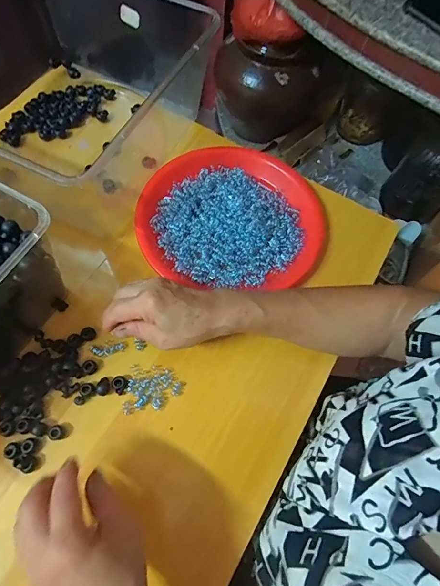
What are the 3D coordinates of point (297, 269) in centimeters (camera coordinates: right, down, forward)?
(9.2, -2.9, 43.8)

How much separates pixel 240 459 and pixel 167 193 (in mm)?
341

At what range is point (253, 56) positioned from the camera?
35.70 inches

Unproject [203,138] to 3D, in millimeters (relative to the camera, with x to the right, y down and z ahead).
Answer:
(-25, -229, 529)

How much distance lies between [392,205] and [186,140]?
2.474ft

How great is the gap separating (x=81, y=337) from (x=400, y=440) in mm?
317

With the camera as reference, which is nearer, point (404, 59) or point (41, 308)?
point (41, 308)

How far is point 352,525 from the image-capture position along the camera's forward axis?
9.39 inches

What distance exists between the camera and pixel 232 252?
1.449 ft

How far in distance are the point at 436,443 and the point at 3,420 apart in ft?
1.23

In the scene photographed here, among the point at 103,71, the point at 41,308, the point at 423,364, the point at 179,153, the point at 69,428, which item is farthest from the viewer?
the point at 103,71

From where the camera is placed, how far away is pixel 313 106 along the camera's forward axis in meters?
1.11

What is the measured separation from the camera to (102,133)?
0.53m

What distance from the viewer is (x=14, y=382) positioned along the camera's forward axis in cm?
37.2

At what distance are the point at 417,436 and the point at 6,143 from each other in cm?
58.4

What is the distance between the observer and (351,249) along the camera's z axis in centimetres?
52.7

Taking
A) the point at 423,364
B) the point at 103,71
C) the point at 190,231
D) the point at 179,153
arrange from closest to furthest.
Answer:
the point at 423,364 < the point at 190,231 < the point at 179,153 < the point at 103,71

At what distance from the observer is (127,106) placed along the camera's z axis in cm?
54.4

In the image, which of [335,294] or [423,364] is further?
[335,294]

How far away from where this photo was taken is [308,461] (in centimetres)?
29.1

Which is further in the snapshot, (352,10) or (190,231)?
(352,10)

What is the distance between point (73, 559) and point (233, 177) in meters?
0.43

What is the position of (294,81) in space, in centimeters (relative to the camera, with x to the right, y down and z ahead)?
(20.7, -59.7, 101.4)
